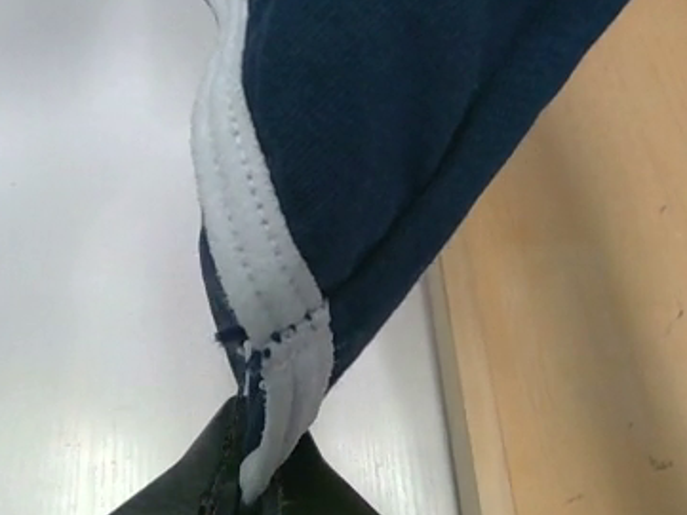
Find the depth of the spot at (560, 0).
approx. 11.1 cm
Camera-to-spot at (640, 514) range?
approx. 36.4 cm
What's the camera depth reading for the spot at (157, 354)?
approx. 42.2 cm
Checking: how far is the spot at (560, 0) from the spot at (640, 514)?
approx. 32.1 cm
Is it the case that the spot at (482, 276) is closer to the camera than the spot at (92, 16)? (yes/no)
yes
Calculate the distance from the spot at (366, 293) to the spot at (92, 16).
approx. 55.3 cm
For the spot at (528, 274) and the spot at (366, 293), which is farther from the camera?
the spot at (528, 274)
